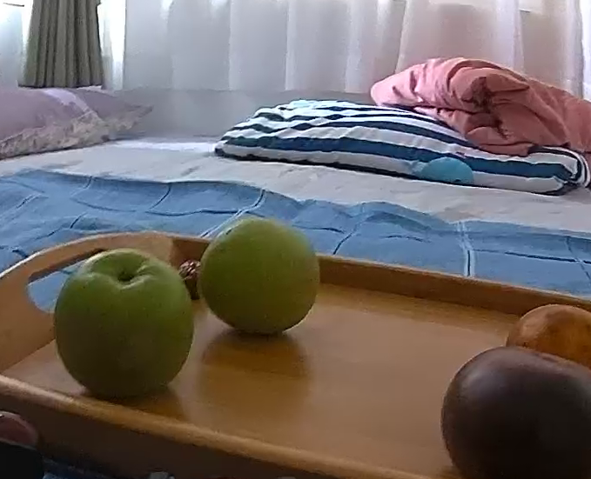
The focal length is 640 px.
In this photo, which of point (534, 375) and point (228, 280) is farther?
point (228, 280)

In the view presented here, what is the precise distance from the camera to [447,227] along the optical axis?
649 mm

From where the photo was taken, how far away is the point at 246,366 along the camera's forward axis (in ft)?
0.96

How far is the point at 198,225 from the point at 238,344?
0.26 metres

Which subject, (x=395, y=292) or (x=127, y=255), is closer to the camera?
(x=127, y=255)

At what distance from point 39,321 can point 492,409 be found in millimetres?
217

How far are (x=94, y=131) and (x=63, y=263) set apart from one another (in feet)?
4.18

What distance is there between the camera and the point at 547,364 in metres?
0.20

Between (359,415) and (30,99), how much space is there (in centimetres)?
139.0

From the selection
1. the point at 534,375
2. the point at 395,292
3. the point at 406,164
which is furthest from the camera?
the point at 406,164

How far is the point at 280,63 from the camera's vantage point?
1.71 m

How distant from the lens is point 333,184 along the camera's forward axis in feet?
3.23

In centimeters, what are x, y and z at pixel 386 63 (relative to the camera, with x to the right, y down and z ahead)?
(24.0, -46.3, 164.8)

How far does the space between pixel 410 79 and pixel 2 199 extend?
90.5 cm

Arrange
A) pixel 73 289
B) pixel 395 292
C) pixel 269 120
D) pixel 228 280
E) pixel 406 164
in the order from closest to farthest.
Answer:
pixel 73 289
pixel 228 280
pixel 395 292
pixel 406 164
pixel 269 120

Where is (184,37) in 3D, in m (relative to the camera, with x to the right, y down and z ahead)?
(-0.301, -0.577, 1.763)

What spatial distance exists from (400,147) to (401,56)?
588mm

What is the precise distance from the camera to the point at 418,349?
32.5 centimetres

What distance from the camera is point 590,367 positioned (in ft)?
0.76

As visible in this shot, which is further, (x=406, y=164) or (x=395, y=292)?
(x=406, y=164)

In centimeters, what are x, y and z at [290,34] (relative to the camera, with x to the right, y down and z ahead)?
(-0.5, -55.3, 169.2)

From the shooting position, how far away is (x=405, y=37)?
162.4 cm

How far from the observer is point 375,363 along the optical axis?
0.30 meters
